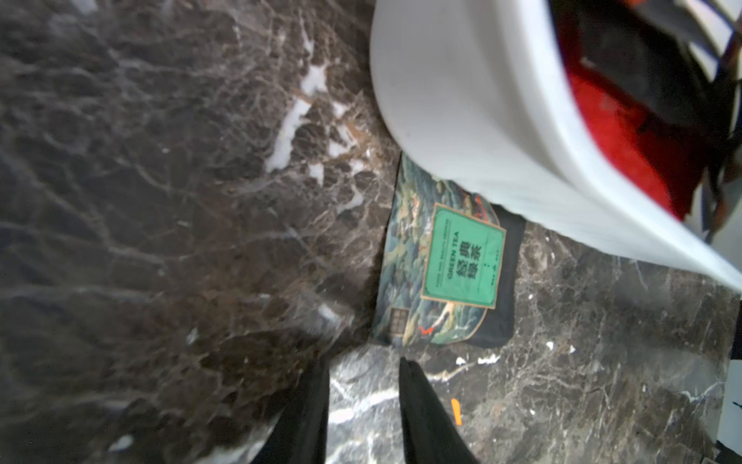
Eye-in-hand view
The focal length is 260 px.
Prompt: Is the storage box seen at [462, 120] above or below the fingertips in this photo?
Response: In the photo, the storage box seen at [462, 120] is above the fingertips.

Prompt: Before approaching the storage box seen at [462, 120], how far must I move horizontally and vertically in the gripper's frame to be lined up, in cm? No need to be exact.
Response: It's 2 centimetres right and 8 centimetres up in the gripper's frame.

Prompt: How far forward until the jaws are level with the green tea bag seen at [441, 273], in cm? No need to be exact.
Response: Looks like 3 centimetres.

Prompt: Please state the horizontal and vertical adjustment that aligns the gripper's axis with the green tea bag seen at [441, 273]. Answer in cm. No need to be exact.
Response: Shift 3 centimetres right and 2 centimetres up.

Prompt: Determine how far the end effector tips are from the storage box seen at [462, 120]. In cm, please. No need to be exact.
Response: About 8 centimetres.

